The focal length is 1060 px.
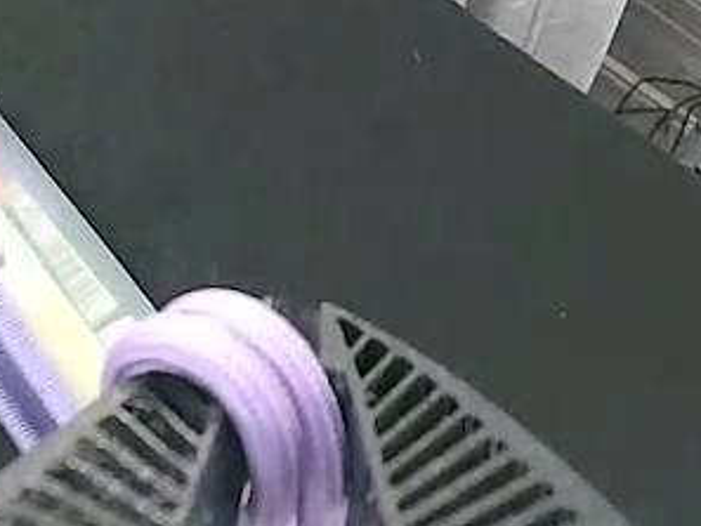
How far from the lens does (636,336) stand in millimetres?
441

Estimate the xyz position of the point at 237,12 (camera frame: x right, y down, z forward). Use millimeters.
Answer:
(-50, -111, 465)

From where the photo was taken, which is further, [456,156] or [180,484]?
[456,156]

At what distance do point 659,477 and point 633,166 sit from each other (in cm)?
14.3

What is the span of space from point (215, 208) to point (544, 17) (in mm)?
268

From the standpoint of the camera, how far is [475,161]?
0.461 m

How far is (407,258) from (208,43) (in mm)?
127

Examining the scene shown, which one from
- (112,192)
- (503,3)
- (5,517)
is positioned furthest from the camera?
(503,3)

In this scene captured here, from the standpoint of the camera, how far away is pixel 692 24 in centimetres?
161.2

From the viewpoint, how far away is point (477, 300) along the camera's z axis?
429 mm

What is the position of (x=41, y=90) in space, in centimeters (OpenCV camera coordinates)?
(-12.2, -6.8, 42.3)

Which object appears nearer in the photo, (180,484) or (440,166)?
(180,484)

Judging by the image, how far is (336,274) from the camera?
418 mm

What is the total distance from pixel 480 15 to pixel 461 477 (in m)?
0.522

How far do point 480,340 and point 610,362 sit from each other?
0.183 ft

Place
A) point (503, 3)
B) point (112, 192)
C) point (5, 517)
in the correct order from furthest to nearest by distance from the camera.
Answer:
point (503, 3) → point (112, 192) → point (5, 517)

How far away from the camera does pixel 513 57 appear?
0.497 meters

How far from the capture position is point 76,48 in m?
0.436

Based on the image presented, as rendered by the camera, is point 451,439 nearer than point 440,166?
Yes

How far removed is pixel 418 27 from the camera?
49.0 cm

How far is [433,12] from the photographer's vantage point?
19.54 inches

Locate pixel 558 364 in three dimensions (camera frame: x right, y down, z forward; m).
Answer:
(0.083, 0.040, 0.426)

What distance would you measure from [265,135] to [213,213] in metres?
0.043
